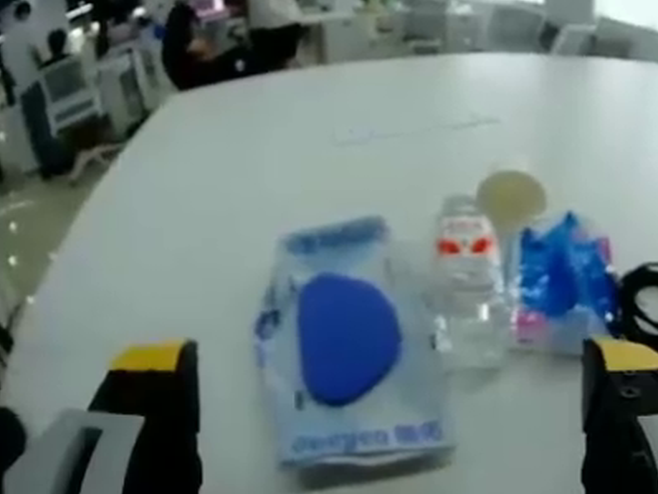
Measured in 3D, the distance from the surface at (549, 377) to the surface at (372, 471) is 0.137 metres.
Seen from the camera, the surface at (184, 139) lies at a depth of 0.634 metres.
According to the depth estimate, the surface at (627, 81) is 0.747 metres from the camera.
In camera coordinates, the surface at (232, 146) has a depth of 0.567 metres.
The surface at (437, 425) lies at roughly 0.190 metres from the camera.
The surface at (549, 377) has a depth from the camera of 0.202 metres.
